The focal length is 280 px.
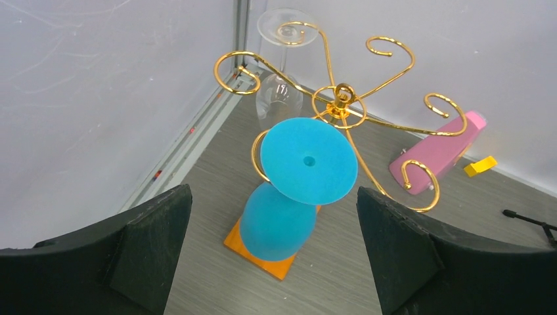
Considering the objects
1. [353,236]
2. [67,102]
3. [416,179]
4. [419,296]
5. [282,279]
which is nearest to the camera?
[419,296]

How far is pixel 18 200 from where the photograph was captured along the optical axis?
0.330 meters

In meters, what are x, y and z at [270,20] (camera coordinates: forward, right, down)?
(0.322, -0.009, -0.157)

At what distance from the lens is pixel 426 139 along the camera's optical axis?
0.558 metres

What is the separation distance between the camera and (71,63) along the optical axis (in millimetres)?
320

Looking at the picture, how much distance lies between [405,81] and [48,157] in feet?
2.190

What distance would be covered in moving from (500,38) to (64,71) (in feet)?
2.238

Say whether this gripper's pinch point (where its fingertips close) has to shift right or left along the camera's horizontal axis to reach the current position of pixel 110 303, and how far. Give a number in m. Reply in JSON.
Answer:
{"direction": "left", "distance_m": 0.044}

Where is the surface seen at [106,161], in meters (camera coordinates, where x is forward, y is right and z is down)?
(0.450, -0.276, 0.005)

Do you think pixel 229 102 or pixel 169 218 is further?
pixel 229 102

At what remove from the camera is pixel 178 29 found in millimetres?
483

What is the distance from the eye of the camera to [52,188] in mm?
371

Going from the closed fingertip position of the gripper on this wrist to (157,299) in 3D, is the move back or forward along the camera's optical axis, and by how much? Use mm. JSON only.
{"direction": "back", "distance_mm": 41}

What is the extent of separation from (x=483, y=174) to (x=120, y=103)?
794mm

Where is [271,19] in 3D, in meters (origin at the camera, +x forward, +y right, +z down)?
(0.323, -0.008, -0.159)

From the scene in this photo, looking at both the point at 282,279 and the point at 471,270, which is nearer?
the point at 471,270

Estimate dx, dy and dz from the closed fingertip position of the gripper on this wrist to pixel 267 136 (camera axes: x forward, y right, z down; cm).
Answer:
(6.4, -0.5, -3.5)

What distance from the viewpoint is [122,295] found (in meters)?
0.084

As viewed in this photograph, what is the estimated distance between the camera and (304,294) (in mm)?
482

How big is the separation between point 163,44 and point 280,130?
1.146ft

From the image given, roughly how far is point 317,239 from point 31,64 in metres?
0.479

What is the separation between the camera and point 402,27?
0.559 meters

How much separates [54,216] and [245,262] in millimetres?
294

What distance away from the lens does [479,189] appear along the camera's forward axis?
26.04 inches

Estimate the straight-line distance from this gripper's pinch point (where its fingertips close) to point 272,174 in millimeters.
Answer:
50

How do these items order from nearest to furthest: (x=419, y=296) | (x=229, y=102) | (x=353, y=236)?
(x=419, y=296), (x=353, y=236), (x=229, y=102)

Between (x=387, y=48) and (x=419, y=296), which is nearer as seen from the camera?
(x=419, y=296)
